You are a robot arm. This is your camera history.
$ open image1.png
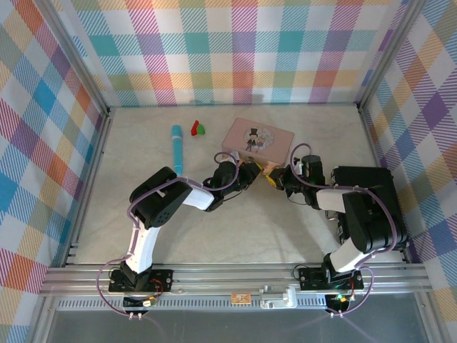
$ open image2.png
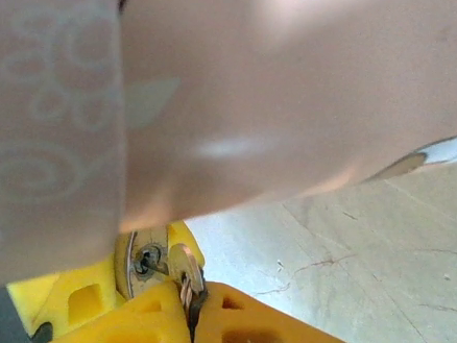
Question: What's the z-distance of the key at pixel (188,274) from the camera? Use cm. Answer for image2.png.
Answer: ~9.1 cm

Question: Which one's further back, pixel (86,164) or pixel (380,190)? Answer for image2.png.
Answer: pixel (380,190)

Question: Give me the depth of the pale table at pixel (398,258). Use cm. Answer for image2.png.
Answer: ~13.1 cm

